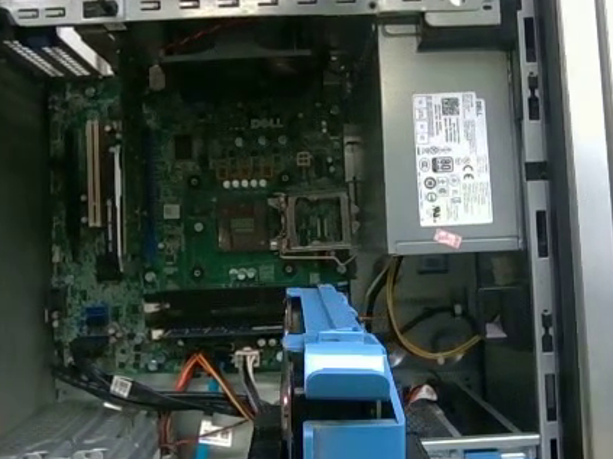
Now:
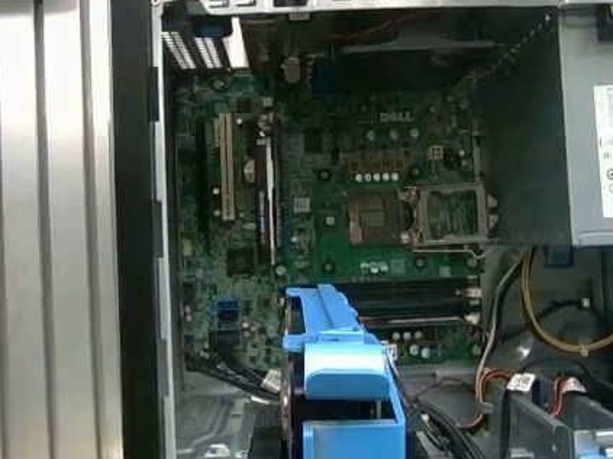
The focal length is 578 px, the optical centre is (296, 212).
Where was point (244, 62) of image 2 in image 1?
[109, 70]
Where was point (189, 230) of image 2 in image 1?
[58, 237]
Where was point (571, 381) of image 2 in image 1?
[424, 389]
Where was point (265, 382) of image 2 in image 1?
[113, 389]
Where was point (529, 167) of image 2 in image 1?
[372, 174]
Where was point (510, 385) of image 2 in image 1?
hidden
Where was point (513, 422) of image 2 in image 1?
hidden
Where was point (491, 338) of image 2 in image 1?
hidden
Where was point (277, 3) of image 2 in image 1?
[87, 14]
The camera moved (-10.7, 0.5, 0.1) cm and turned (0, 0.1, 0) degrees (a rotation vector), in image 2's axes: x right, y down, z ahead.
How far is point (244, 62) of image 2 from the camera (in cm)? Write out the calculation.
Same point in image 1: (109, 70)
Lens distortion: small
Corrected for the turn = (109, 70) rotated by (0, -0.1, 0) degrees = (108, 70)
Parallax in x = 108 - 244 = -136 px
Pixels from centre = 108 - 296 = -188 px
Depth = (focal length * move right - pixels from centre * move ahead) / parallax = (578 * (-10.7) - (-188) * 0.1) / (-136) = (-6184.6 - (-18.8)) / (-136) = -6165.8 / (-136) = 45.3 cm
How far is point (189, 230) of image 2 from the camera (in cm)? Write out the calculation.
Same point in image 1: (58, 237)
Lens distortion: small
Corrected for the turn = (58, 237) rotated by (0, -0.1, 0) degrees = (57, 237)
Parallax in x = 57 - 189 = -132 px
Pixels from centre = 57 - 296 = -239 px
Depth = (focal length * move right - pixels from centre * move ahead) / parallax = (578 * (-10.7) - (-239) * 0.1) / (-132) = (-6184.6 - (-23.9)) / (-132) = -6160.7 / (-132) = 46.7 cm
